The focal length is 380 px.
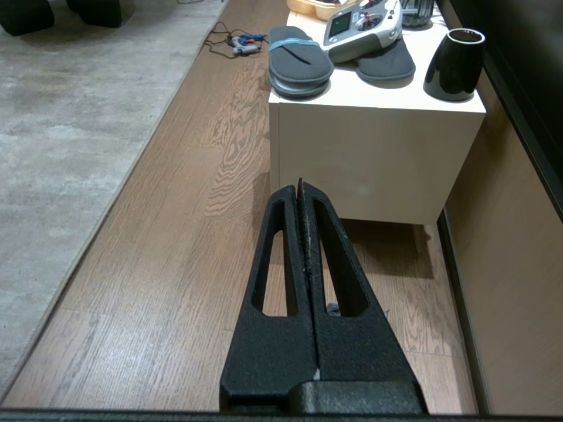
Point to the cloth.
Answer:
(333,309)

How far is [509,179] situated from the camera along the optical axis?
66.7cm

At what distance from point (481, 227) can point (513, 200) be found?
4.87 inches

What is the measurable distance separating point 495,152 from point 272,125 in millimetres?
424

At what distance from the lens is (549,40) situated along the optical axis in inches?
23.97

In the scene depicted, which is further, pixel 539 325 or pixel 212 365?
pixel 212 365

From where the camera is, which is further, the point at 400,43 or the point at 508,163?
the point at 400,43

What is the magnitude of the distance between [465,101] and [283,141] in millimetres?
336

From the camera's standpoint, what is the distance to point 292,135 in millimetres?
720

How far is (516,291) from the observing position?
620mm

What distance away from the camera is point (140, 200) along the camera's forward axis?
1.054m

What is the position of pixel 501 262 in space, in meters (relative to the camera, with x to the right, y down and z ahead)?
(0.385, 0.090, 0.677)

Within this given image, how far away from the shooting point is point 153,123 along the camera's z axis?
129.9 centimetres

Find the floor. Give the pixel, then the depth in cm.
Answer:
(172,251), 93.3 cm

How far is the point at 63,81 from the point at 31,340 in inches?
45.32

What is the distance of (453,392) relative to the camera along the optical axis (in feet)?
2.371

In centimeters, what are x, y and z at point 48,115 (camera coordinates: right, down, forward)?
(-85.0, -34.8, 132.5)

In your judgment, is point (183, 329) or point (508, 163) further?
point (183, 329)

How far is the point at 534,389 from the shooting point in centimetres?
54.3
